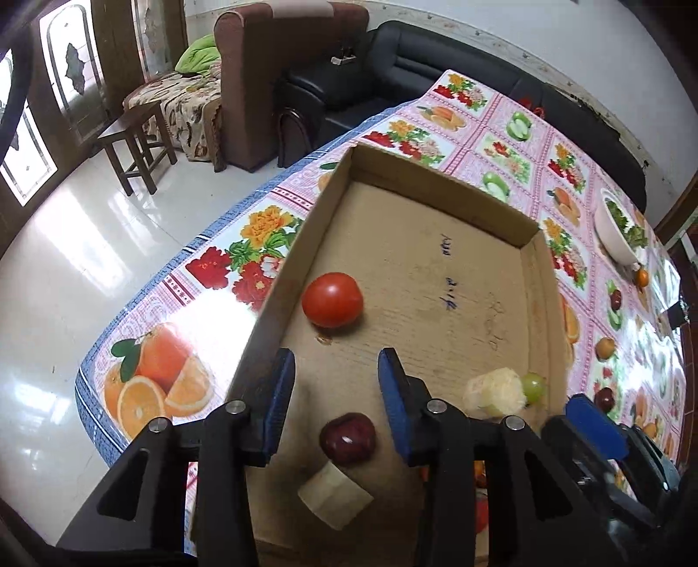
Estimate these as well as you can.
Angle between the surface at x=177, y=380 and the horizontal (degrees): 0°
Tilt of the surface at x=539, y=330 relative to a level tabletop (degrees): 75°
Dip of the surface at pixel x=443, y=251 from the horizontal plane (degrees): 2°
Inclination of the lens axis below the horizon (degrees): 60°
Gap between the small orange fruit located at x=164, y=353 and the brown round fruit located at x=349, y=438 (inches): 3.7 inches
